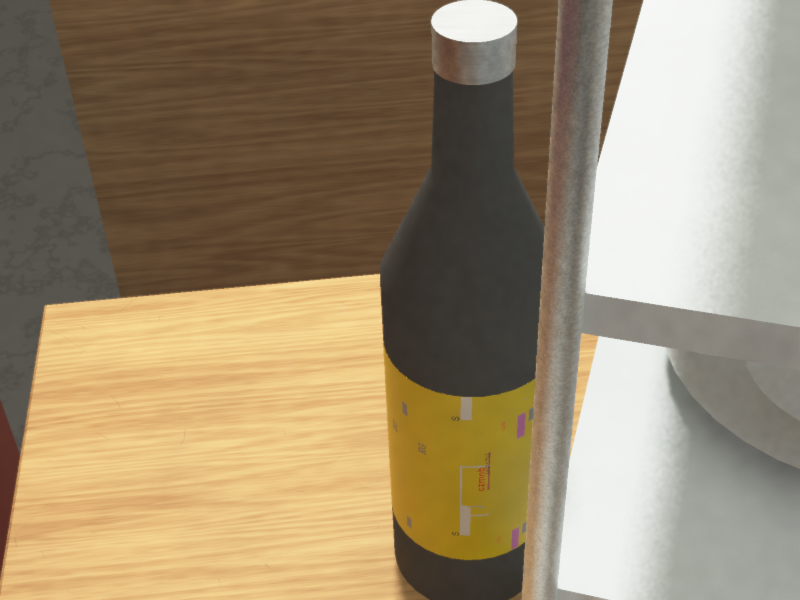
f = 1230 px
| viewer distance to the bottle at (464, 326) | 478 millimetres |
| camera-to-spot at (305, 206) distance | 1094 millimetres |
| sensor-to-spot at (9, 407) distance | 1648 millimetres |
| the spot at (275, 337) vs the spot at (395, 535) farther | the spot at (275, 337) |
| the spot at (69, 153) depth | 2092 millimetres |
